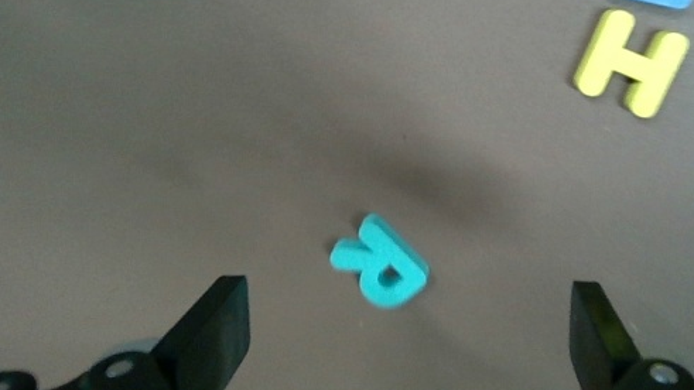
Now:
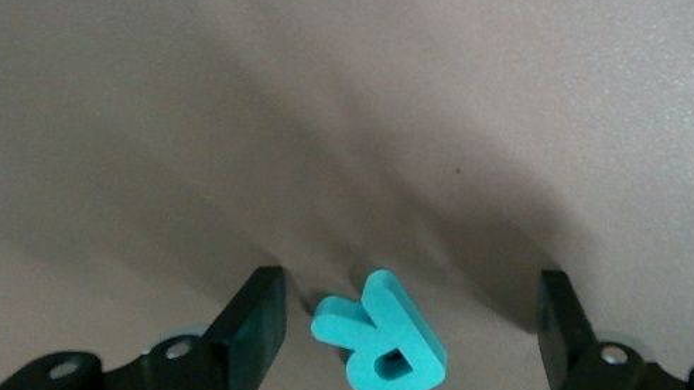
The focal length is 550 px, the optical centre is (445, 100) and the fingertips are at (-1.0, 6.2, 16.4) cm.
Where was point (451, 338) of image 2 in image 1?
[428, 252]
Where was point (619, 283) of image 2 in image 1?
[539, 195]
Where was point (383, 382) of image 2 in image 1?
[386, 290]
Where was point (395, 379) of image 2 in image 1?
[393, 287]
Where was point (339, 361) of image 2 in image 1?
[354, 281]
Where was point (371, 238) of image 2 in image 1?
[358, 192]
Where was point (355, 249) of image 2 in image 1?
[350, 202]
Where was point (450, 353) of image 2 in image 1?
[428, 262]
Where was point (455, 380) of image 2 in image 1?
[436, 280]
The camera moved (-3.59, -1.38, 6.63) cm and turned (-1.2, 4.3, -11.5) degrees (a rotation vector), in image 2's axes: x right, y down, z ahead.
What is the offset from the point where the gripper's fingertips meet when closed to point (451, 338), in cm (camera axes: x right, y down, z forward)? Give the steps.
Same point in image 1: (428, 252)
Lens distortion: small
Without the rotation = (428, 252) rotated by (1.2, -4.3, 11.5) degrees = (358, 230)
Disparity in y = 230 - 338 = -108 px
Pixels from centre = 230 - 100 = 130 px
Depth = (focal length * move down - pixels from centre * move ahead) / disparity = (550 * (-1.38) - 130 * 6.63) / (-108) = (-759 - 861.9) / (-108) = -1620.9 / (-108) = 15.0 cm
Right of the camera = (x - centre x) * depth / focal length = (451 - 445) * 15.0 / 550 = 0.2 cm
Down from the camera = (y - centre y) * depth / focal length = (338 - 100) * 15.0 / 550 = 6.5 cm
Offset = (right, down, depth) - fingertips = (0.2, 6.5, 15.0) - (-1.0, 6.2, 16.4) = (1.2, 0.3, -1.4) cm
Between the fingers? yes
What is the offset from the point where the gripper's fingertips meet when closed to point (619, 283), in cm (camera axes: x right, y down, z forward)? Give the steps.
Same point in image 1: (539, 195)
Lens distortion: small
Without the rotation = (539, 195) rotated by (1.2, -4.3, 11.5) degrees = (478, 195)
Disparity in x = 478 - 619 = -141 px
Pixels from centre = 478 - 445 = 33 px
Depth = (focal length * move right - pixels from centre * move ahead) / disparity = (550 * (-3.59) - 33 * 6.63) / (-141) = (-1974.5 - 218.79) / (-141) = -2193.29 / (-141) = 15.6 cm
Right of the camera = (x - centre x) * depth / focal length = (619 - 445) * 15.6 / 550 = 4.9 cm
Down from the camera = (y - centre y) * depth / focal length = (283 - 100) * 15.6 / 550 = 5.2 cm
Offset = (right, down, depth) - fingertips = (4.9, 5.2, 15.6) - (-1.0, 6.2, 16.4) = (5.9, -1.0, -0.8) cm
Between the fingers? no
